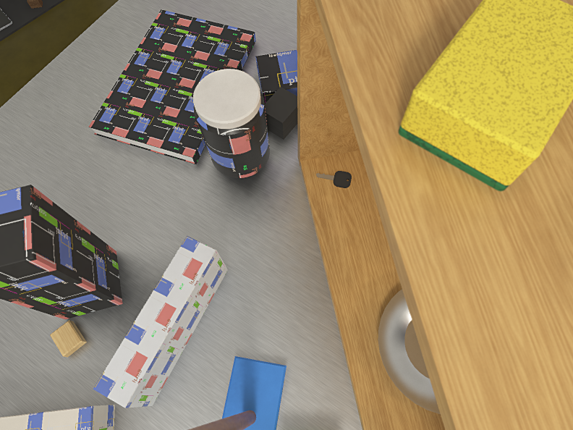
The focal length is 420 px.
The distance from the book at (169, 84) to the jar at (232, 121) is 8.9 inches.
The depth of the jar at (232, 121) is 19.0 inches.
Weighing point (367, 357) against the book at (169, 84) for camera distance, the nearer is point (367, 357).
